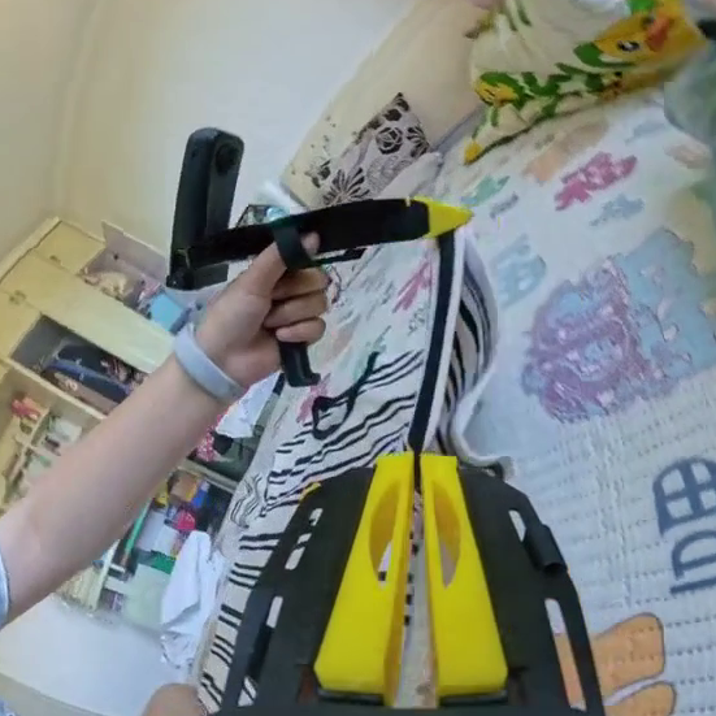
The surface at (135, 296) appears at a camera distance of 2.912 m.
Seen from the camera, of the surface at (656, 369) and the surface at (350, 152) the further one is the surface at (350, 152).
The scene depth at the surface at (676, 615) is 0.090 m.
The z-distance from the camera to the surface at (598, 500) is 0.162 m.
Measured from the camera, the surface at (487, 602) is 0.057 m away.
